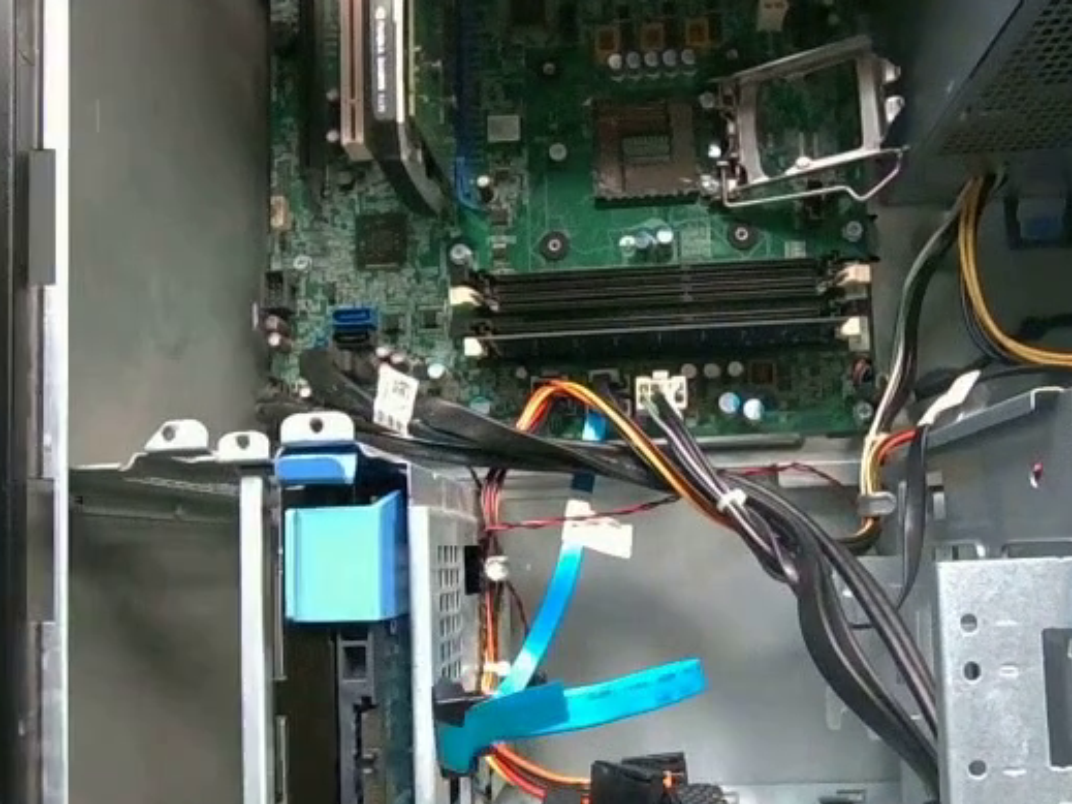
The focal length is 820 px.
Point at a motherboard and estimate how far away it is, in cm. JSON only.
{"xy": [573, 226], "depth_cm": 33.6}
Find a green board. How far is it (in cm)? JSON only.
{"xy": [348, 246], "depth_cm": 34.3}
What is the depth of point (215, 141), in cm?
30.9
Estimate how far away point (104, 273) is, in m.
0.24
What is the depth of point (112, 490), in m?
0.24
